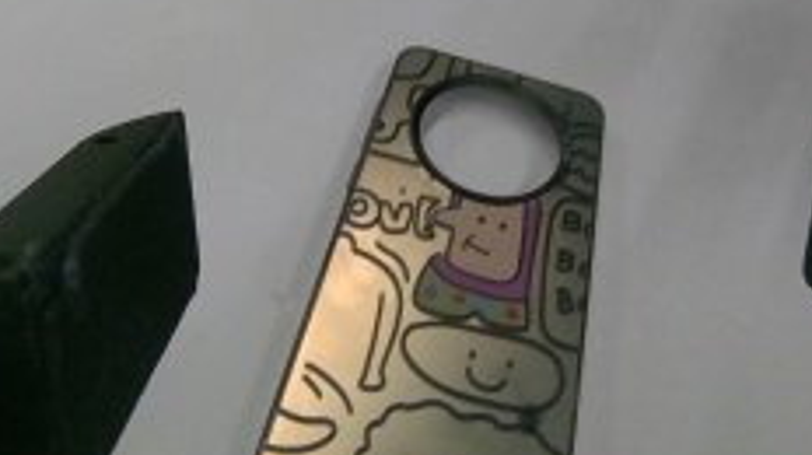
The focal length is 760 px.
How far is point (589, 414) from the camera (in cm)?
21.9
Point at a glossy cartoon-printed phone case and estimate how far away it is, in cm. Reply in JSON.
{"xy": [414, 449], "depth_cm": 19.4}
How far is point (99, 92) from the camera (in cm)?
26.1
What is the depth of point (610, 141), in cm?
28.5
